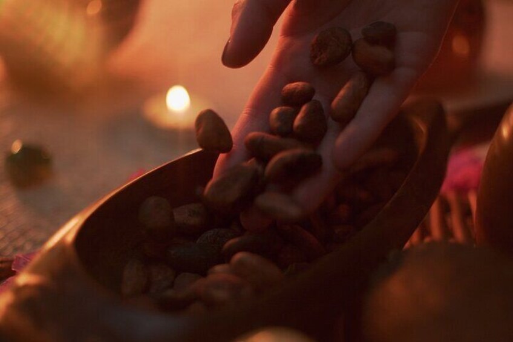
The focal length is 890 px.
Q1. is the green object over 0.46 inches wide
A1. yep

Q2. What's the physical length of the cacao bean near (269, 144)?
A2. 0.9 inches

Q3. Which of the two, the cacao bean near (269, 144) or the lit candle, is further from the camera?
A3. the lit candle

